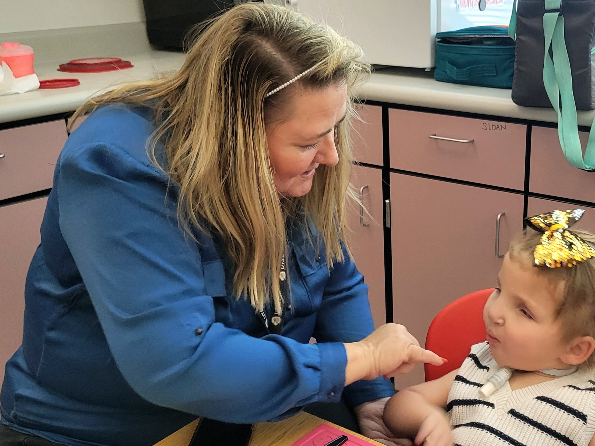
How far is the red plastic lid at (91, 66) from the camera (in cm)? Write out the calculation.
Edge pixels: (58, 67), (131, 63)
Physical span ≈ 24.7 cm
Span in the image = √((131 - 58)² + (67 - 63)²) = 73 px
Focal length ≈ 720 px
Distance from the camera = focal length · physical span / span in the image = 720 · 24.7 / 73 = 243.6 cm
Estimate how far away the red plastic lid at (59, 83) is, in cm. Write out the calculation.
Edge pixels: (39, 84), (80, 82)
Physical span ≈ 12.1 cm
Span in the image = √((80 - 39)² + (84 - 82)²) = 41 px
Distance from the camera = focal length · physical span / span in the image = 720 · 12.1 / 41 = 212.5 cm
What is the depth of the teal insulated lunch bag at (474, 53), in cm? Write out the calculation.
Edge pixels: (435, 56), (514, 56)
Physical span ≈ 21.4 cm
Span in the image = 514 - 435 = 79 px
Distance from the camera = focal length · physical span / span in the image = 720 · 21.4 / 79 = 195.0 cm
